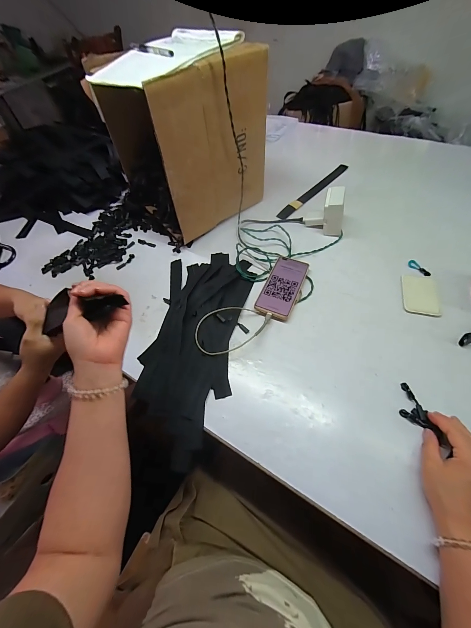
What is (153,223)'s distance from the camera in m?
0.741

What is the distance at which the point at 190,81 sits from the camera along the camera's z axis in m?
0.472

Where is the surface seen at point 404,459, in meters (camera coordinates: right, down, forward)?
(0.253, 0.218, 0.390)

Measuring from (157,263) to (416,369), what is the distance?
1.958 ft

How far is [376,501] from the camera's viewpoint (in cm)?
36.6

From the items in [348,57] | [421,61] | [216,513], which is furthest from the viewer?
[348,57]

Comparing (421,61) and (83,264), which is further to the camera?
(421,61)

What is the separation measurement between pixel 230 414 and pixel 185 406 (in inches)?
3.11

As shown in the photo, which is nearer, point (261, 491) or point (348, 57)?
point (261, 491)

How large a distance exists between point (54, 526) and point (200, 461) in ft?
0.888

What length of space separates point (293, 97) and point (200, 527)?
7.411 ft

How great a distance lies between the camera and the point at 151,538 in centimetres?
45.2

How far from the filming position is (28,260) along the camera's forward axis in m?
0.703

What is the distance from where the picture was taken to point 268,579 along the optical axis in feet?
1.145

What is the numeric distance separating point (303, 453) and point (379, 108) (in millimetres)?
2041

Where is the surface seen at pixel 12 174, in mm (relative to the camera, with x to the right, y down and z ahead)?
(-669, -419, 781)

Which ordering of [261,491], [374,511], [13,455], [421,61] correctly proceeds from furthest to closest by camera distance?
1. [421,61]
2. [13,455]
3. [261,491]
4. [374,511]

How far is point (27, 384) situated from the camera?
42.2 cm

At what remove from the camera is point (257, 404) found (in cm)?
45.5

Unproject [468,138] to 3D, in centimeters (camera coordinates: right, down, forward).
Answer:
(136.4, -103.1, 152.7)

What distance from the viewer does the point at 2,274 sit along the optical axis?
0.678 metres

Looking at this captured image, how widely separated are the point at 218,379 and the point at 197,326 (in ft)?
0.361

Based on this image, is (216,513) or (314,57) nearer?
(216,513)
